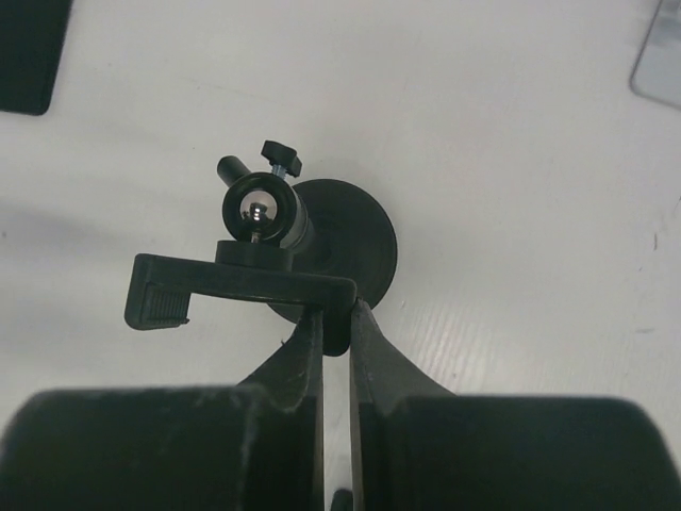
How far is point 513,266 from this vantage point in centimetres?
32.0

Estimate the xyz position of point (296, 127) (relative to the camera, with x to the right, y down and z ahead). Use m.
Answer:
(-0.038, -0.111, 0.343)

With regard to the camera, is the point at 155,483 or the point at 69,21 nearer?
the point at 155,483

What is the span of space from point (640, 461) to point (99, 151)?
0.414 meters

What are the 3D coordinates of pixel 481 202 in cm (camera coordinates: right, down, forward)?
(11.0, -4.6, 32.6)

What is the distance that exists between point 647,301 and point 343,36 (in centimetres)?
31.9

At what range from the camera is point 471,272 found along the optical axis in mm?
322

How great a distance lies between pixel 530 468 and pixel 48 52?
472mm

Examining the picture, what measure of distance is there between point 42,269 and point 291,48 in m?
0.283

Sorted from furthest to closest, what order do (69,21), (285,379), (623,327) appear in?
1. (69,21)
2. (623,327)
3. (285,379)

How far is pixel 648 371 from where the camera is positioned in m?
0.305

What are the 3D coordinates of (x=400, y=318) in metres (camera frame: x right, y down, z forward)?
(0.046, 0.045, 0.323)

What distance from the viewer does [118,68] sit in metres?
0.361

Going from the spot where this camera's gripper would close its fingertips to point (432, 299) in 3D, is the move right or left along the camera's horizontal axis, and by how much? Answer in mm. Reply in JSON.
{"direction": "right", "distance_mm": 72}

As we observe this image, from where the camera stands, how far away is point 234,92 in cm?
35.0

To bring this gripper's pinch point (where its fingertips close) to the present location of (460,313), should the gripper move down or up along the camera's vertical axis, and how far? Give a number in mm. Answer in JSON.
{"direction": "down", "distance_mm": 23}

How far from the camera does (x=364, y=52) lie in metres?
0.345

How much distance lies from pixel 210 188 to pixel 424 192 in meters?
0.176

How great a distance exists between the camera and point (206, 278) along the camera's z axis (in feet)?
0.425

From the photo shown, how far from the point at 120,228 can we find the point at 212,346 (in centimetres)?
12.7

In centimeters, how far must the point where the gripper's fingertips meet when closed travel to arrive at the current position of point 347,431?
20.4

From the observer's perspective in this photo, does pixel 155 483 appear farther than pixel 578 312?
No

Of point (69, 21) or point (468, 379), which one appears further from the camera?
point (69, 21)

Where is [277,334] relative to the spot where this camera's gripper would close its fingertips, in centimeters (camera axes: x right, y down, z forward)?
(-5.0, 4.1, 18.0)

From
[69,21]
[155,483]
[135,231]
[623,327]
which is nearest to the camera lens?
[155,483]

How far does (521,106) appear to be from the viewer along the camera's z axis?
330 mm

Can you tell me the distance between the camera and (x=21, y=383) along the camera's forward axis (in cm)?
34.2
